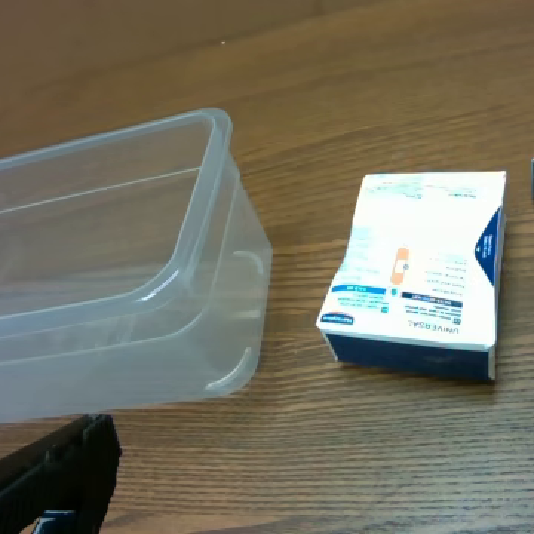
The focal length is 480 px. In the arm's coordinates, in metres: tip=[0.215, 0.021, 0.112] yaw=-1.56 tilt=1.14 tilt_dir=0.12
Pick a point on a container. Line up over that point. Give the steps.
Container: pixel (71, 257)
Spot straight below the gripper: below the picture
Error right in the picture ≈ -0.226 m
Error up in the picture ≈ 0.189 m
Picture right, in the arm's axes = (cos(yaw), sin(yaw)) = (cos(-1.56), sin(-1.56)) = (0.011, -1.000)
Picture up, in the arm's axes = (-sin(yaw), cos(yaw)) = (1.000, 0.011)
Move = error right × picture right + error up × picture up = -0.226 × (0.011, -1.000) + 0.189 × (1.000, 0.011) = (0.187, 0.228) m
New position = tip + move = (0.215, 0.021) + (0.187, 0.228) = (0.402, 0.249) m
Length of the move = √(0.187² + 0.228²) = 0.295 m
Lined up before the move (within 0.02 m)? 0.295 ≥ 0.02, so no
